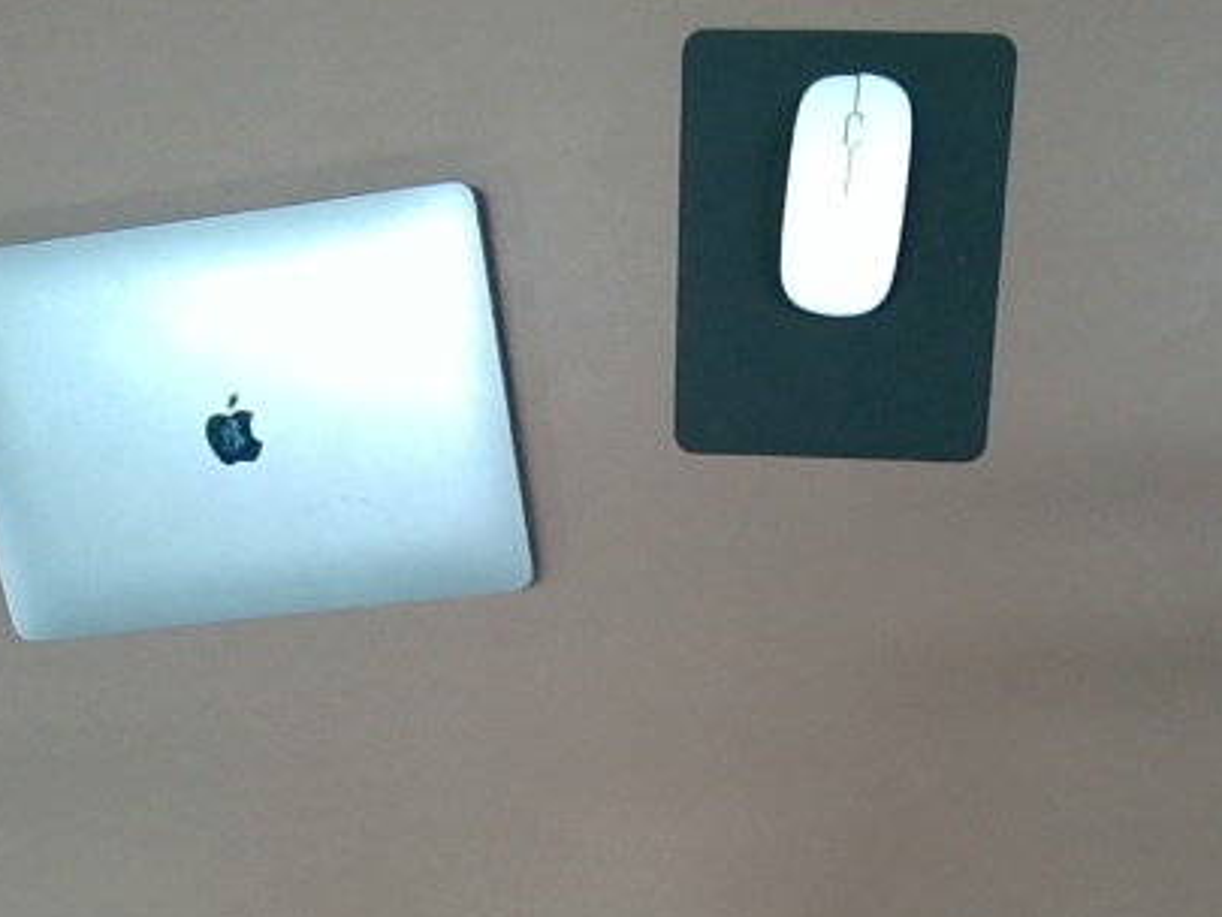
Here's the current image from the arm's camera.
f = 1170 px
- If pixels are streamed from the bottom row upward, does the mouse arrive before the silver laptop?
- no
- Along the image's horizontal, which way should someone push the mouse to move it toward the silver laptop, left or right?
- left
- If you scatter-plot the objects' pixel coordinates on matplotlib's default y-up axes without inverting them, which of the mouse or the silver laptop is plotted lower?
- the mouse
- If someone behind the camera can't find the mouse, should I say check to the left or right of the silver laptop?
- right
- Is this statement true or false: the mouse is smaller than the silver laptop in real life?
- true
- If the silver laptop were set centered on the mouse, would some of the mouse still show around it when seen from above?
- no
